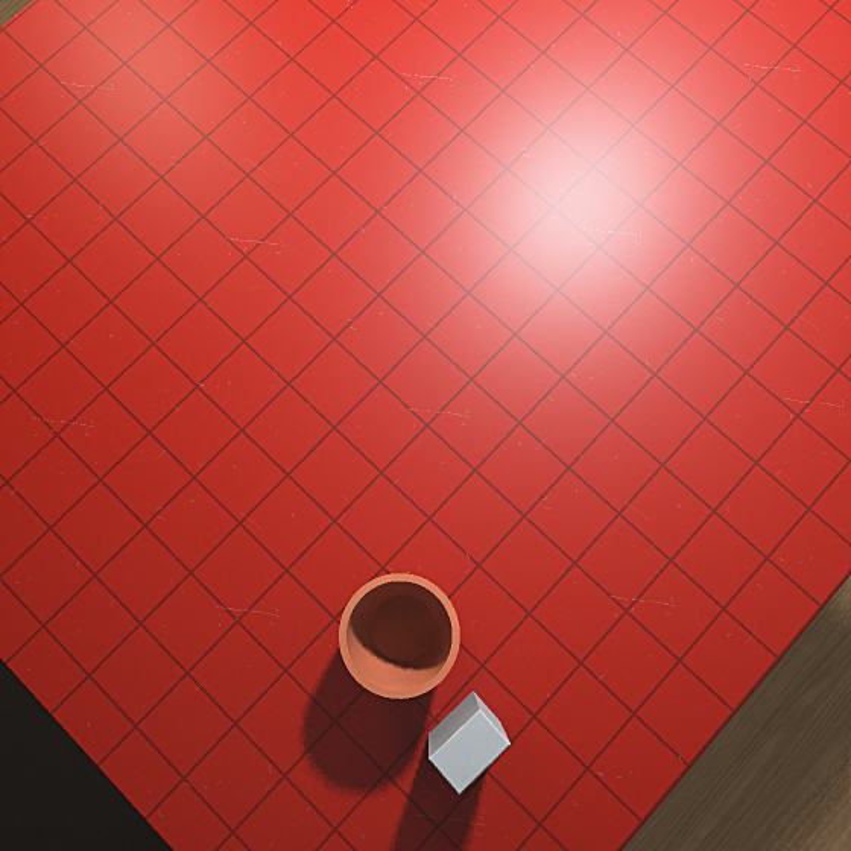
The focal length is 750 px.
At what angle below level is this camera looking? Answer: 79 degrees
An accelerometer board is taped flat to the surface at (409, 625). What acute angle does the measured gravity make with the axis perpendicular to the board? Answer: 0 degrees
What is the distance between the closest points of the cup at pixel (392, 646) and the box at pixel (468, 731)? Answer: 2.3 cm
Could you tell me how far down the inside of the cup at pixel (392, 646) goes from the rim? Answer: 5.2 cm
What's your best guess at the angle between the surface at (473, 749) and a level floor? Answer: 0 degrees
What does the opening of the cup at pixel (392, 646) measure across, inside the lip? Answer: 5.5 cm
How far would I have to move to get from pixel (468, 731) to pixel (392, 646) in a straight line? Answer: 7.8 cm
